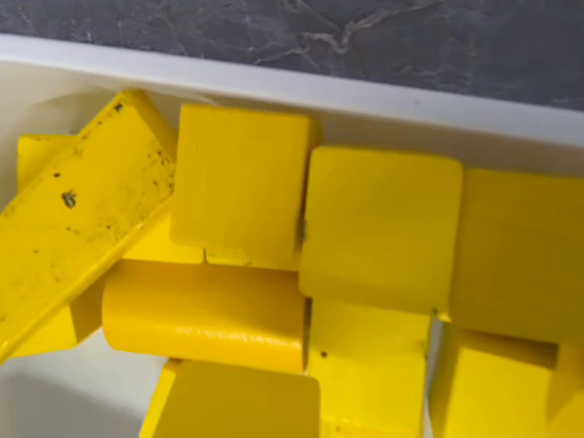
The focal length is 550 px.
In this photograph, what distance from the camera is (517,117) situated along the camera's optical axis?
10.7cm

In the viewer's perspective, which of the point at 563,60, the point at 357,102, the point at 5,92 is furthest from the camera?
the point at 563,60

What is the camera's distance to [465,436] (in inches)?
5.88

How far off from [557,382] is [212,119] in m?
0.099

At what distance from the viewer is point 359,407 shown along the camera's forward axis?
0.152 metres

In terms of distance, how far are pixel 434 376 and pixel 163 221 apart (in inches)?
3.38

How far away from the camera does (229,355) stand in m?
0.158

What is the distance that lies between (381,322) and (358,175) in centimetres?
4.8

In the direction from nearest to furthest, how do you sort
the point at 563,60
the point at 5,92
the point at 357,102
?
the point at 357,102, the point at 5,92, the point at 563,60

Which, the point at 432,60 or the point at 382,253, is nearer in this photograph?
the point at 382,253

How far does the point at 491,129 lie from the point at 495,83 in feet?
0.223

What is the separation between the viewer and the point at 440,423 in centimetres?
15.3

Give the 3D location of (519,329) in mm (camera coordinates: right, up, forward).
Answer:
(43, -19, 116)

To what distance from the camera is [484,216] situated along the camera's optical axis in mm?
114

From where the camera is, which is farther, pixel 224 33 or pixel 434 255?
pixel 224 33

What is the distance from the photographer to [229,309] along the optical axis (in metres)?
0.156

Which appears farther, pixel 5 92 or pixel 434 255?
pixel 5 92

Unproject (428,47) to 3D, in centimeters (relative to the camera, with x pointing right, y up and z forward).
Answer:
(4.0, 4.8, 16.9)

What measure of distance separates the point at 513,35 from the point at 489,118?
7.2 centimetres

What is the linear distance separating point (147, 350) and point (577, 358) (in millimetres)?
108

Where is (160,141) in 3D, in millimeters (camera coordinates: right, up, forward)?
(-34, 19, 135)

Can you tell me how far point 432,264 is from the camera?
0.376 ft

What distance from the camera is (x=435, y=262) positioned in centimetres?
11.4
